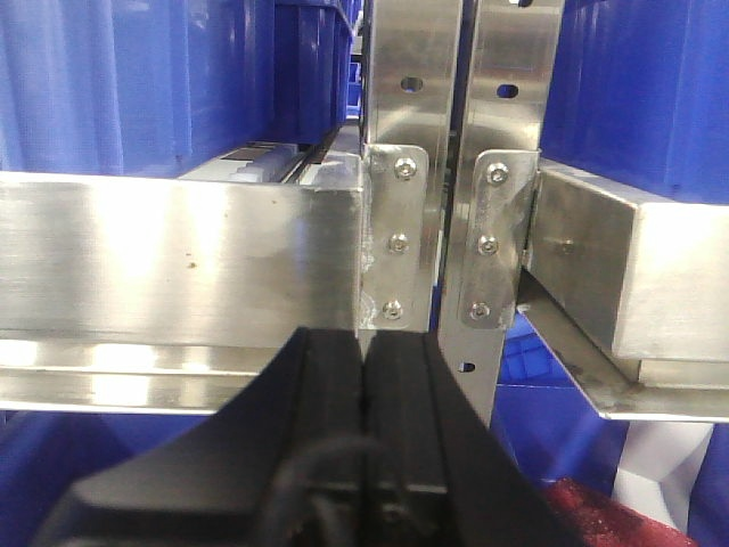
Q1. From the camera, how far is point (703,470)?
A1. around 33.7 in

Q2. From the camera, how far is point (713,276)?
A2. around 9.4 in

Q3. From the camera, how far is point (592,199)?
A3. around 10.7 in

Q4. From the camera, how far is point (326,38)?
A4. around 25.6 in

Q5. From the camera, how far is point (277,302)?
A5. around 8.8 in

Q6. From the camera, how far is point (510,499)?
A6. around 2.6 in

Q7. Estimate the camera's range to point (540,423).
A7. around 35.0 in

